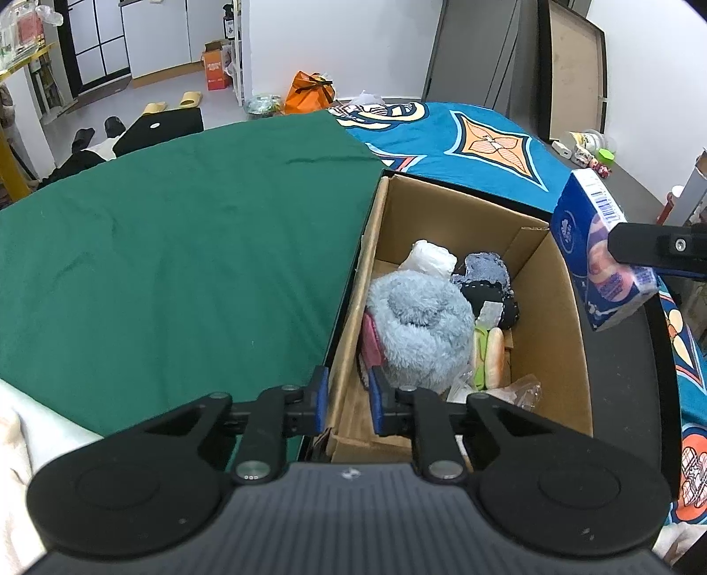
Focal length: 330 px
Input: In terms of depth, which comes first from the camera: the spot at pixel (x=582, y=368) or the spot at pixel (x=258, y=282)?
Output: Checking the spot at pixel (x=582, y=368) against the spot at pixel (x=258, y=282), the one with less depth is the spot at pixel (x=582, y=368).
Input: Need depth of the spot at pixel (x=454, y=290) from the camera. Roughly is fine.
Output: From where the picture was taken, the spot at pixel (x=454, y=290) is about 217 millimeters away.
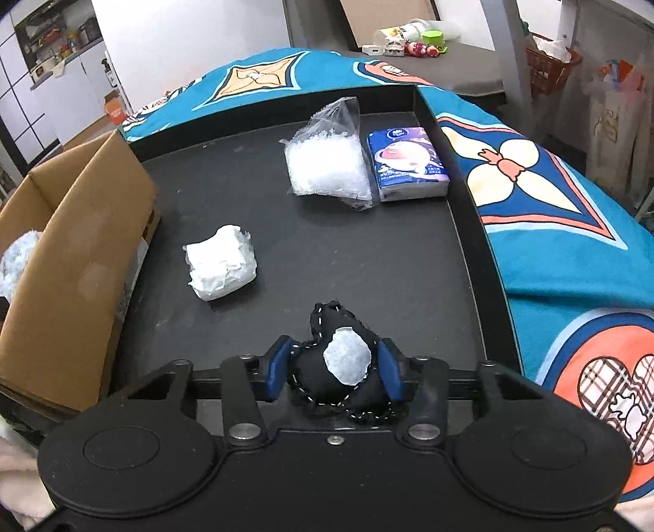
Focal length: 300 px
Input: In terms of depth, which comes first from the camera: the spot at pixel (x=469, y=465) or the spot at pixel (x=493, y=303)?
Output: Checking the spot at pixel (x=469, y=465) against the spot at pixel (x=493, y=303), the one with less depth is the spot at pixel (x=469, y=465).
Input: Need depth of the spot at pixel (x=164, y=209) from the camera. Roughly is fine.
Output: From where the picture was taken, the spot at pixel (x=164, y=209) is about 257 millimeters away.
